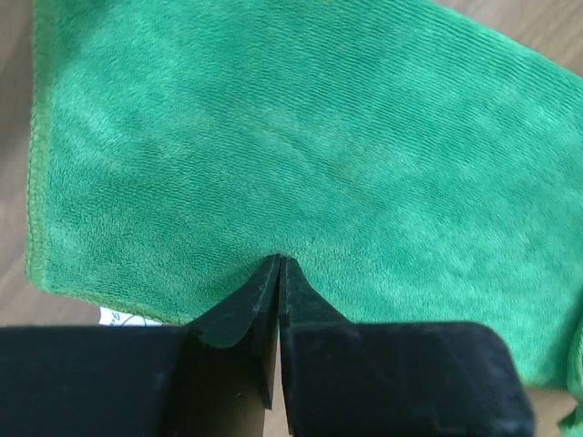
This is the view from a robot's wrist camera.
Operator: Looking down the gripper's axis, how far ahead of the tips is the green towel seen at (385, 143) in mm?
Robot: About 28 millimetres.
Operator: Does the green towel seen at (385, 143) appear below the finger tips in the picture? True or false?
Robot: False.
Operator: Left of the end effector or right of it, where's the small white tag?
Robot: Left.
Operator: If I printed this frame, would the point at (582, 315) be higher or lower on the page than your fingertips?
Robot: Lower.
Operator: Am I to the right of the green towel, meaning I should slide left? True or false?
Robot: False.
